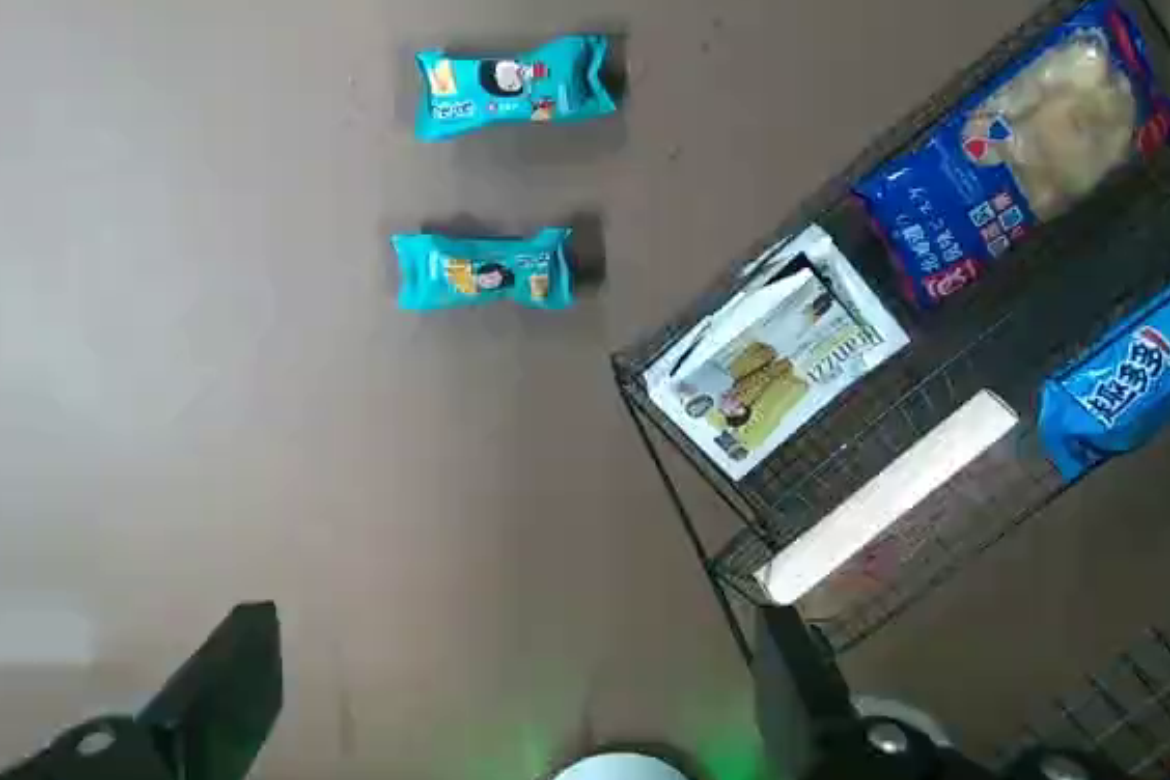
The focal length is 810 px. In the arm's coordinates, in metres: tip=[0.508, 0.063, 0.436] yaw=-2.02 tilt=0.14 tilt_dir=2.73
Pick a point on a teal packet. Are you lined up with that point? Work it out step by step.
Teal packet: at (552, 81)
Where the gripper would land: (552, 262)
Gap right in the picture: about 0.001 m
Gap up in the picture: about 0.115 m
Picture right, in the arm's axes = (cos(yaw), sin(yaw)) = (cos(-2.02), sin(-2.02)) = (-0.434, -0.901)
Picture up, in the arm's axes = (-sin(yaw), cos(yaw)) = (0.901, -0.434)
Move = gap right * picture right + gap up * picture up = 0.001 * (-0.434, -0.901) + 0.115 * (0.901, -0.434) = (0.103, -0.051) m
Target = tip + move = (0.508, 0.063) + (0.103, -0.051) = (0.611, 0.012) m
Length of the move = sqrt(0.103^2 + (-0.051)^2) = 0.115 m
Lined up (within 0.02 m)? 0.115 >= 0.02, so no
